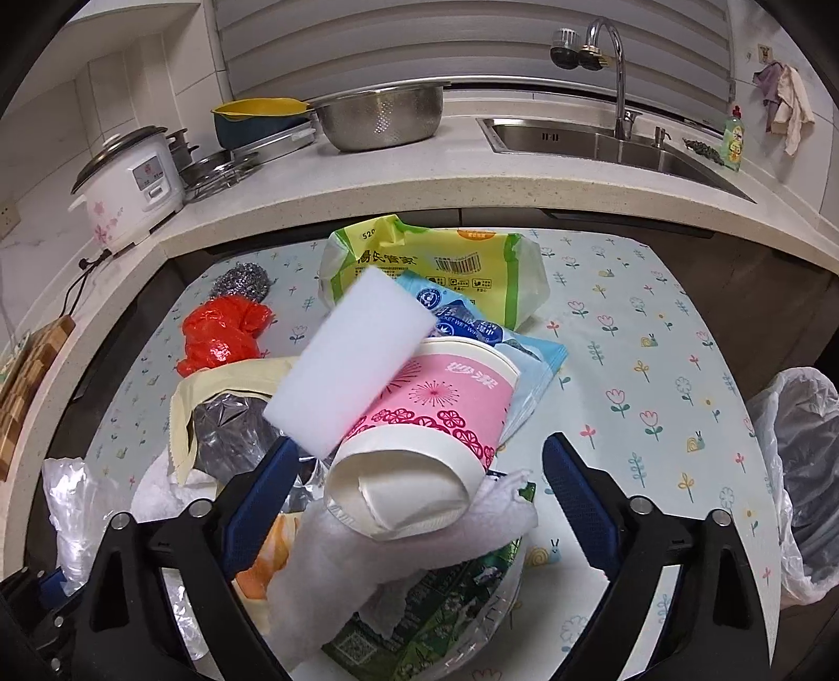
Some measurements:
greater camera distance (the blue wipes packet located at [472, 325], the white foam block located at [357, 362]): blue wipes packet
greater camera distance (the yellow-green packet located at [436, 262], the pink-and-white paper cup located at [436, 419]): yellow-green packet
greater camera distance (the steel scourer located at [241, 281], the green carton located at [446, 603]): steel scourer
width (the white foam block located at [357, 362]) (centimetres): 3.0
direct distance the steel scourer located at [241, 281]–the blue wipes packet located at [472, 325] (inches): 10.9
